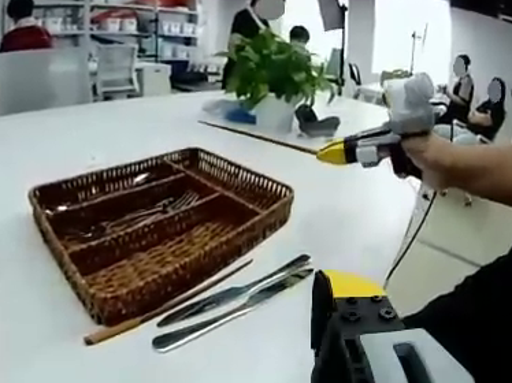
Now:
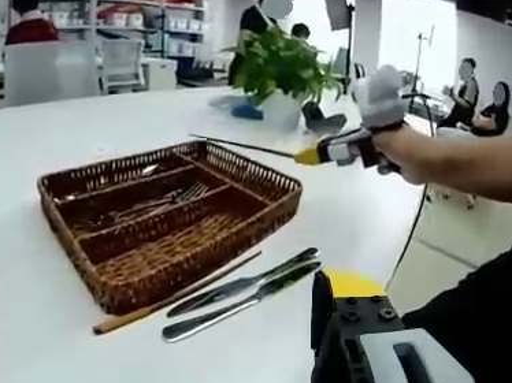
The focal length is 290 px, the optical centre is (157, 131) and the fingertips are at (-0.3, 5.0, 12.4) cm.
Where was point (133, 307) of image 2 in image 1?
[123, 317]
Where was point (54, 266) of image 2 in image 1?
[45, 276]
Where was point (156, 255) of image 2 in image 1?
[146, 265]
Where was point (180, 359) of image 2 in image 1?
[171, 367]
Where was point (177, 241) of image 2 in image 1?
[168, 250]
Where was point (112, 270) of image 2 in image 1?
[103, 280]
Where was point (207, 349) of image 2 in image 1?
[199, 357]
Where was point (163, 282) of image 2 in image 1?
[153, 293]
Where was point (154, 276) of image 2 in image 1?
[143, 288]
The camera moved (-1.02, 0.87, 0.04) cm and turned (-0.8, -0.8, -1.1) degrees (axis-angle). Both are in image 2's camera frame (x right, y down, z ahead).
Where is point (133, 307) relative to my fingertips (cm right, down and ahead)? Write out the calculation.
Match in image 1: (123, 317)
Lens distortion: too large to triangulate
Estimated depth ≈ 25.2 cm
Right of the camera ≈ -2.4 cm
Down from the camera ≈ 17.7 cm
From the fingertips = (right, down, depth) - fingertips = (-2.4, 17.7, 25.2) - (-0.3, 5.0, 12.4) = (-2.1, 12.7, 12.8) cm
Would the fingertips close on that exact spot? no
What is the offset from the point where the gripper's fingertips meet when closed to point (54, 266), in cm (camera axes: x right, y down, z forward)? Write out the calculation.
Match in image 1: (45, 276)
Lens distortion: too large to triangulate
Estimated depth ≈ 31.0 cm
Right of the camera ≈ -12.6 cm
Down from the camera ≈ 16.4 cm
From the fingertips = (right, down, depth) - fingertips = (-12.6, 16.4, 31.0) - (-0.3, 5.0, 12.4) = (-12.3, 11.4, 18.6) cm
Would the fingertips close on that exact spot? no
